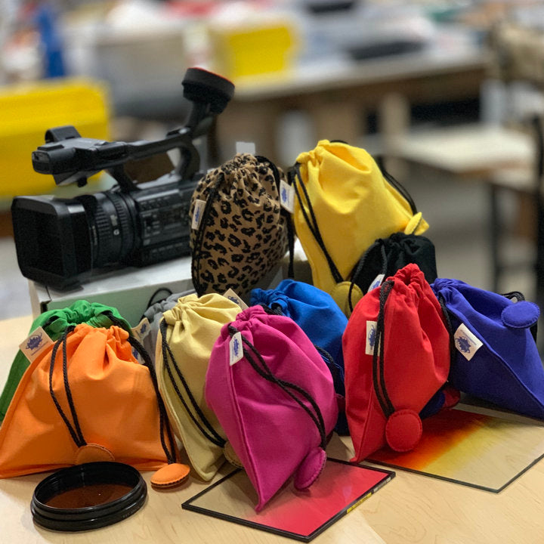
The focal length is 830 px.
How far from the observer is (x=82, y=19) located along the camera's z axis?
4051 mm

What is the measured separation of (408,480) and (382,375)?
0.12 m

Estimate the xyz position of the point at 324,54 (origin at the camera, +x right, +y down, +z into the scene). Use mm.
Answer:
(251, -1039, 3969)

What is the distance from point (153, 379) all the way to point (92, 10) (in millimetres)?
3542

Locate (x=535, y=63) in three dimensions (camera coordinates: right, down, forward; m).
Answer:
(0.86, -0.68, 2.72)

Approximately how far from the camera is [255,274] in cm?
123

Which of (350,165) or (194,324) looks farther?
(350,165)

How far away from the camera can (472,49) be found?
3.78 meters

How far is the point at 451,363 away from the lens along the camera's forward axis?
3.47 feet

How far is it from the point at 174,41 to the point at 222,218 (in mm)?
2551

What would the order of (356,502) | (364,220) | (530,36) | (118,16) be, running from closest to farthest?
(356,502) < (364,220) < (530,36) < (118,16)

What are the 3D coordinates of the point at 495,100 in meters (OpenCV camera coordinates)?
(1.16, -0.89, 4.31)

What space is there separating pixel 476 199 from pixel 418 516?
3856 mm

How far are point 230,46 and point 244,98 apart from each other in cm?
22

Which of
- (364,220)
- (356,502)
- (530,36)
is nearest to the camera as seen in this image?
(356,502)

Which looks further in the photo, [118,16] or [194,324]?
[118,16]

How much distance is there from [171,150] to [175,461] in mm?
626

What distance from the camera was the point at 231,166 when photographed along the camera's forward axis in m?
1.18

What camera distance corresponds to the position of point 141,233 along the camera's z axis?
134cm

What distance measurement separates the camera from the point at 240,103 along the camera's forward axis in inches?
142

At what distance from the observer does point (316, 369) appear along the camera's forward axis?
977 millimetres

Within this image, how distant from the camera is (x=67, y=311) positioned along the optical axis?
1082mm

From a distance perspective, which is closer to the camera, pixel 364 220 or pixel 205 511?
pixel 205 511
